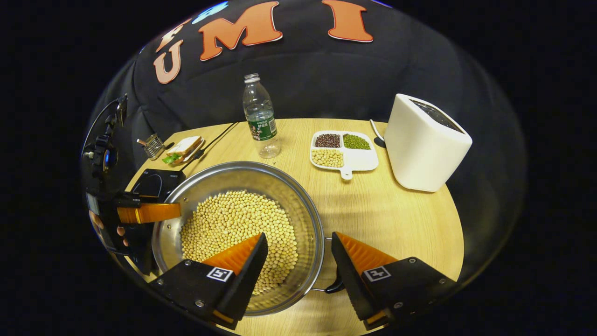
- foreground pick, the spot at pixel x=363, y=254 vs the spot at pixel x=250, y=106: spot at pixel x=363, y=254
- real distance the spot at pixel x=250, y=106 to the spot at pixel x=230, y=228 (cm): 25
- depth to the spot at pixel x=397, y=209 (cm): 22
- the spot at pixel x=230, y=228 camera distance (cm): 21
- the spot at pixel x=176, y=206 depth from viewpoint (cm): 19
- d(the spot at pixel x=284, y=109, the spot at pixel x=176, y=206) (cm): 52
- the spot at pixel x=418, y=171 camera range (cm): 20
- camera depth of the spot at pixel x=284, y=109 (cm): 54
